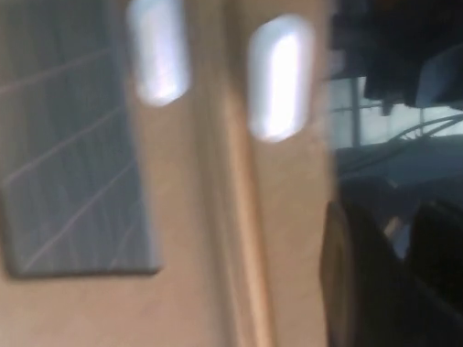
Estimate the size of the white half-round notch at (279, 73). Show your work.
Real span ~ 4.4 cm
Edges: (275, 141), (283, 15)
Span in the image = sqrt((283 - 275)**2 + (141 - 15)**2) = 126 px
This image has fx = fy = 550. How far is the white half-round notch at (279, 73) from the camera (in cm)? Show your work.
Distance from the camera = focal length * real span / span in the image = 550 * 4.4 / 126 = 19.2 cm
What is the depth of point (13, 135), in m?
0.233
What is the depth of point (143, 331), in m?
0.239
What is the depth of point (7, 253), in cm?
24.6
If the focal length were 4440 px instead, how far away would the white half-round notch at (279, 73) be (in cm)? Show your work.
Distance from the camera = focal length * real span / span in the image = 4440 * 4.4 / 126 = 155.0 cm
